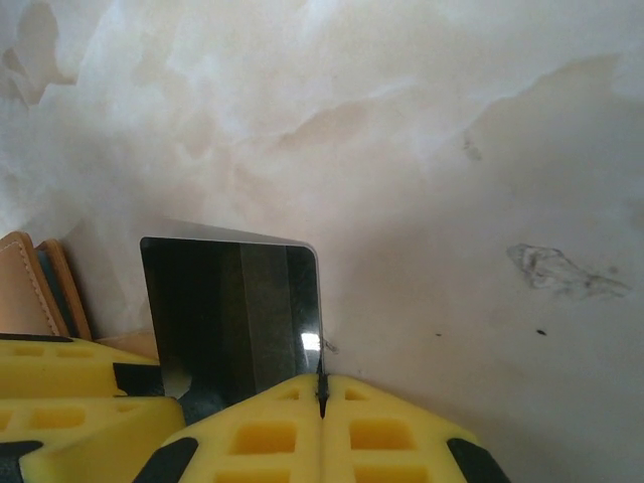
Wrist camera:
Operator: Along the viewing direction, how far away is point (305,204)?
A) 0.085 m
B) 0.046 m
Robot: A)
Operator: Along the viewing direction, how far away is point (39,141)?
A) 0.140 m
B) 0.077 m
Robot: A)
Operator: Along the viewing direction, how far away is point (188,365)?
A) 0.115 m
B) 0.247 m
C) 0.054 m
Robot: A)
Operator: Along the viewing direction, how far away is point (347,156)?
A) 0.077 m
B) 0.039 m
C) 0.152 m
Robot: A)
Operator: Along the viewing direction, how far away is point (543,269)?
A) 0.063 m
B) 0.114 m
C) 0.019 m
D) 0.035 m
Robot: A)
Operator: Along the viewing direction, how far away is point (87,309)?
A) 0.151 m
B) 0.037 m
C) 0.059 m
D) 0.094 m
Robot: A)
